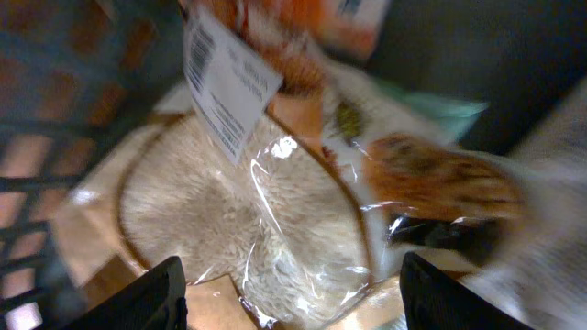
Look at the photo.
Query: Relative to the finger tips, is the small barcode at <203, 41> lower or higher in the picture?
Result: In the picture, the small barcode at <203, 41> appears higher than the finger tips.
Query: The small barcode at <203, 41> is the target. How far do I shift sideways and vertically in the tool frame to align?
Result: The gripper should go 3.5 cm to the left and 6.5 cm up.
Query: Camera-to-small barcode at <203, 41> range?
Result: 11.5 cm, roughly.
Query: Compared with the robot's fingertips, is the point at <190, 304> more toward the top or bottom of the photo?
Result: The point at <190, 304> is closer to the bottom edge than the robot's fingertips.
